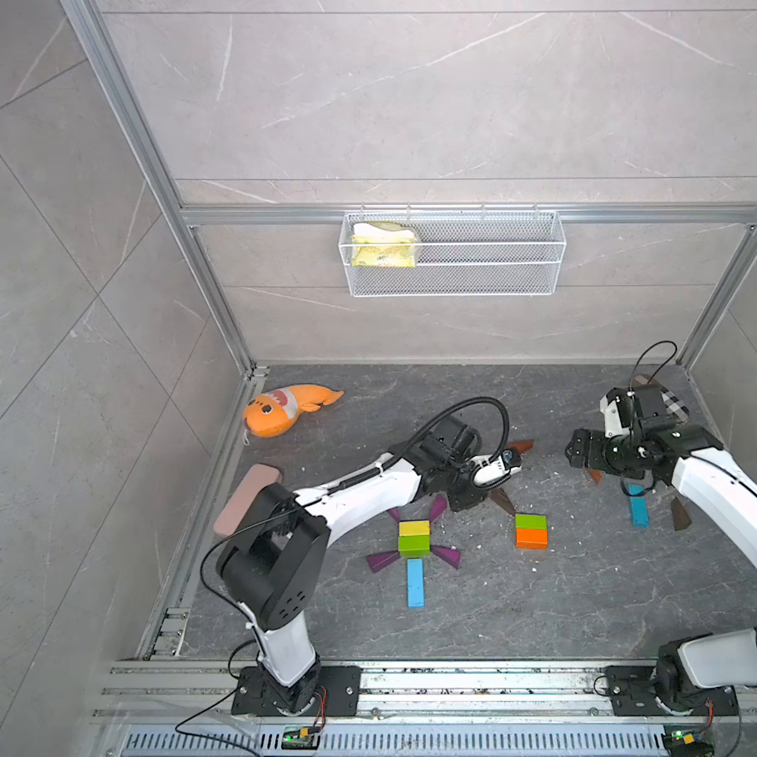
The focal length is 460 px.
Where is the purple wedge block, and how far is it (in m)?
(388, 557), 0.873 m
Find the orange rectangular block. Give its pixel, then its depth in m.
(528, 539), 0.897 m
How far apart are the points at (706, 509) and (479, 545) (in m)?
0.46
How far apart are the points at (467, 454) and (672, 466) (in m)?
0.30
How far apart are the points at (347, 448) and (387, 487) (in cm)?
50.7
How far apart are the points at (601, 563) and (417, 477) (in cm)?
48.1
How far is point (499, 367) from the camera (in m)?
1.23
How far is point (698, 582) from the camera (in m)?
0.86
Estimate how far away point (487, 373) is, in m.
1.22
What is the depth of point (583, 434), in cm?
78.8
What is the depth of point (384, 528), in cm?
93.9
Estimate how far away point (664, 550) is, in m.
0.91
